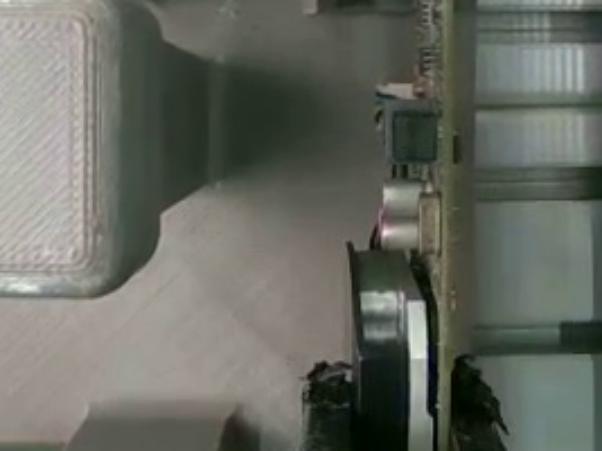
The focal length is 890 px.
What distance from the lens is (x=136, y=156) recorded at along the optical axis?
8.5cm

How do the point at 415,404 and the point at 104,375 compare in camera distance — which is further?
the point at 104,375

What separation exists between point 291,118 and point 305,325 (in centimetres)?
5.2

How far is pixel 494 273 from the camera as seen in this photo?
9.04 inches

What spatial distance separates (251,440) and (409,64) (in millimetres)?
102

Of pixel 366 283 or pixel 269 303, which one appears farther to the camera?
pixel 269 303

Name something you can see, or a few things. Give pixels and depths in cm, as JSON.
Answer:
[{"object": "gpu", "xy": [413, 129], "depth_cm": 15.1}]

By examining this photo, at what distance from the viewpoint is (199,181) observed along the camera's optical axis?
20.8cm

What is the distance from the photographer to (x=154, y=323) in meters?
0.23

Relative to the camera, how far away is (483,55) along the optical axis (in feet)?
0.73

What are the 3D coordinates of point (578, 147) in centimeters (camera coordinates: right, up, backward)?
(7.1, 2.0, -22.4)

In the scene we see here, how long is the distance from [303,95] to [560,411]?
0.11 metres

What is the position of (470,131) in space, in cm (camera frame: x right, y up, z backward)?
(4.2, 2.3, -21.7)

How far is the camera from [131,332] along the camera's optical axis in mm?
227

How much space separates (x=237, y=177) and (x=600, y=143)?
9.3cm

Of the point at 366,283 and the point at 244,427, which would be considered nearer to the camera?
the point at 366,283

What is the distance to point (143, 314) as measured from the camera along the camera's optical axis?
8.90 inches

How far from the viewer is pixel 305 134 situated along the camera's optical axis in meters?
0.22
